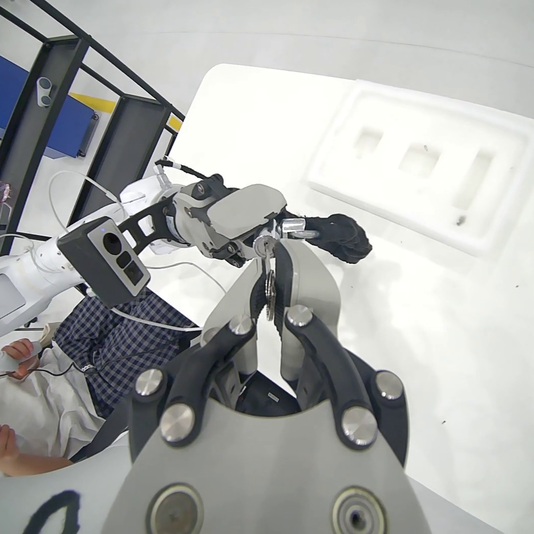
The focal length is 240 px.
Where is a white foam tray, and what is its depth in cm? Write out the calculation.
Position in the image: (443, 167)
Endpoints: (333, 119), (517, 195)
Span in the image = √((517 − 333)² + (195 − 119)²) = 199 px
Physical span ≈ 31.6 cm
Distance = focal length × physical span / span in the image = 240 × 31.6 / 199 = 38.1 cm
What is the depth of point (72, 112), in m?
1.595
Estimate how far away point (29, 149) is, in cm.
70.4
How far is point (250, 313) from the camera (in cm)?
9.4
